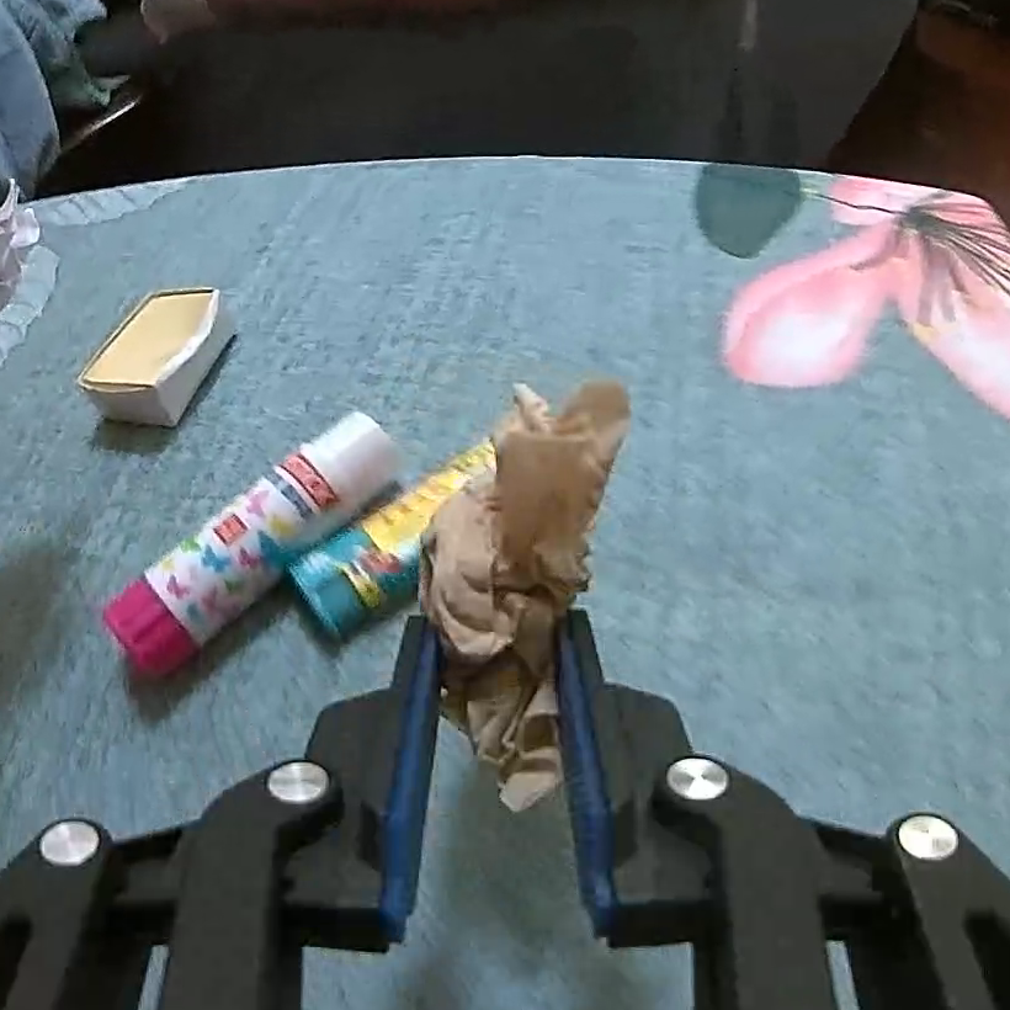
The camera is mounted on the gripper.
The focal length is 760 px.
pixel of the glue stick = x=253, y=546
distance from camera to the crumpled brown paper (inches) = 4
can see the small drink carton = No
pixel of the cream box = x=160, y=355
